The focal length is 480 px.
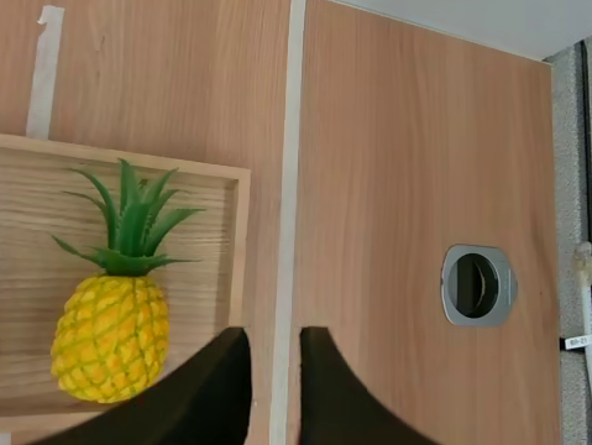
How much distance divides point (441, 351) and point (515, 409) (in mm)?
95

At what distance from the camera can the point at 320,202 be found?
14.38 inches

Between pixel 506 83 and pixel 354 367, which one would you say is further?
pixel 506 83

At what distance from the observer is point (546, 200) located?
1.447 ft

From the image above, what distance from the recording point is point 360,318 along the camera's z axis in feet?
1.204

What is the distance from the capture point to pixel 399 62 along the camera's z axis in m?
0.400

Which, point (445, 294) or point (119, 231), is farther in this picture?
point (445, 294)

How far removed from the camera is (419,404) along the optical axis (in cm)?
37.7

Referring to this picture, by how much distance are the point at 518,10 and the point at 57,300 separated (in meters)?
0.403

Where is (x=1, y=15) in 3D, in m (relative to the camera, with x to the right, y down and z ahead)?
(-0.182, -0.129, 0.306)

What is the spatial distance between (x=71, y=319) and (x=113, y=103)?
0.480 ft

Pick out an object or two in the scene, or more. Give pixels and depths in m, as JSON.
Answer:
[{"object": "pineapple", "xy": [113, 326], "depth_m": 0.247}, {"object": "grommet", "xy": [476, 284], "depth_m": 0.406}]

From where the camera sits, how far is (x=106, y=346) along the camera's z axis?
0.246m

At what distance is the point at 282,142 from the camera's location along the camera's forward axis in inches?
14.15

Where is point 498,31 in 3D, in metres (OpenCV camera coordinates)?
(0.182, -0.172, 0.413)

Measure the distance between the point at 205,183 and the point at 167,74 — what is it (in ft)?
0.267

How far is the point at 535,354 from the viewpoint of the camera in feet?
1.376
